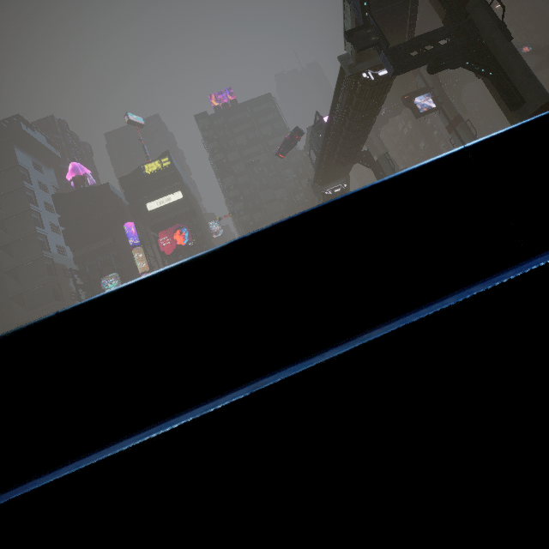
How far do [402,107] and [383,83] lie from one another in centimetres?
3496

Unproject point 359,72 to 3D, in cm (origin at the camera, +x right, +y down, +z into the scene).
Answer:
(647, -1531, 2080)

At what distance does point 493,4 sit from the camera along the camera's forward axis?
144ft

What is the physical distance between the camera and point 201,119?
59.4 meters

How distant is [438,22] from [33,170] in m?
88.0

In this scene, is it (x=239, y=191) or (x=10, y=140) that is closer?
(x=239, y=191)

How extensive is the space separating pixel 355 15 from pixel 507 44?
904cm

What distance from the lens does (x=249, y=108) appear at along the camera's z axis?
61.3 meters

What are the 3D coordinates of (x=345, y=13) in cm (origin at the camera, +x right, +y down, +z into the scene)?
(504, -1860, 1955)

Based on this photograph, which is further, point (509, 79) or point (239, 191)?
point (239, 191)

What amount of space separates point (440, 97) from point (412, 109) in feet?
12.7

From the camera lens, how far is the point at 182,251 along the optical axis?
56.2m

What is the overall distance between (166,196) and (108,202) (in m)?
12.5

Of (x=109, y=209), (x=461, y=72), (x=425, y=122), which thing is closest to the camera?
(x=461, y=72)

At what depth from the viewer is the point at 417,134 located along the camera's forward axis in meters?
64.2

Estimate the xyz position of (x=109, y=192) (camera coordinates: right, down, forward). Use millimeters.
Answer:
(-34966, -17347, 58125)

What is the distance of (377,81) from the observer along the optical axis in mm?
21344

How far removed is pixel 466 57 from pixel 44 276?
76491 mm

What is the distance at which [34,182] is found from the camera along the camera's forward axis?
67.0 m

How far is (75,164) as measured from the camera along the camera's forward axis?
60812mm

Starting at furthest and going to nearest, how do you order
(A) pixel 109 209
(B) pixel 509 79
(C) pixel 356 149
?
(A) pixel 109 209
(C) pixel 356 149
(B) pixel 509 79

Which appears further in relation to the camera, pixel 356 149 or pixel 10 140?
pixel 10 140

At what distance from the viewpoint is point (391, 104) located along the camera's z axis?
47.7 meters
